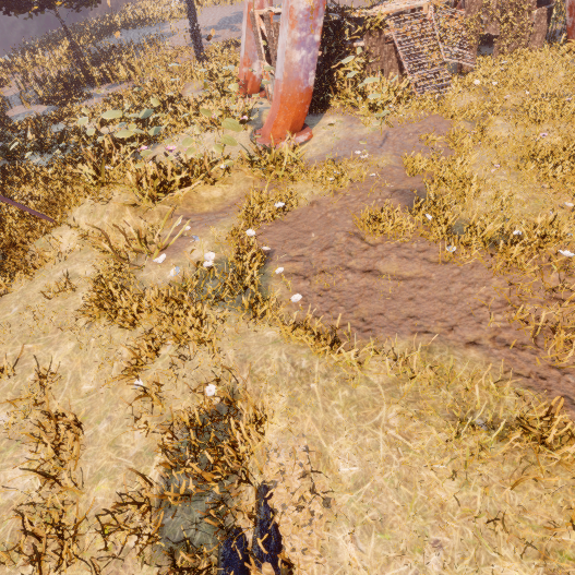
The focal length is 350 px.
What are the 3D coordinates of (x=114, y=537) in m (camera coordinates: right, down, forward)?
(-2.19, 3.16, 4.62)

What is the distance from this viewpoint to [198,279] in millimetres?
7477

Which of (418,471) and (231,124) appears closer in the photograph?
(418,471)

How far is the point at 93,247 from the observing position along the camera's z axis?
10.2 metres

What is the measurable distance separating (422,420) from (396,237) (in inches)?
179

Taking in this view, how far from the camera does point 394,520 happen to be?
3839 mm

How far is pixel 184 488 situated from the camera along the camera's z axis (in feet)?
14.8

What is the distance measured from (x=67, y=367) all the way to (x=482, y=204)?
9.73 m

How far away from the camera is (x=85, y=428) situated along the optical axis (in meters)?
5.93

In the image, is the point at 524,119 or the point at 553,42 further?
the point at 553,42

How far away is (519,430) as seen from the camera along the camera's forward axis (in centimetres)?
408

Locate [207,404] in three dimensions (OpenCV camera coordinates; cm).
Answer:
(-114, 167, 513)

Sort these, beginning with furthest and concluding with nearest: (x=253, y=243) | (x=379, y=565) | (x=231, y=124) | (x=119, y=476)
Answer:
(x=231, y=124) > (x=253, y=243) > (x=119, y=476) > (x=379, y=565)

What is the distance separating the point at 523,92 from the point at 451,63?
20.8ft

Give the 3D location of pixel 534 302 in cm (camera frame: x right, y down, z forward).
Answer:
(427, 26, 585)

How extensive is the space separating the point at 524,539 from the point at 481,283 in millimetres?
4089

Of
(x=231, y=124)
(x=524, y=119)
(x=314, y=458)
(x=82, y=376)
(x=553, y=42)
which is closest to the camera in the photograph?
(x=314, y=458)

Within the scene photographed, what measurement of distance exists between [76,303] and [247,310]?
4.67 metres

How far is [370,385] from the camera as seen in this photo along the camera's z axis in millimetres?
4854

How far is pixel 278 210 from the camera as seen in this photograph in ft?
30.3

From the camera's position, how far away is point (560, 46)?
15722 millimetres

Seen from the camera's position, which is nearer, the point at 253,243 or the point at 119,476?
the point at 119,476

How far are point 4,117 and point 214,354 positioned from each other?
28.1 metres
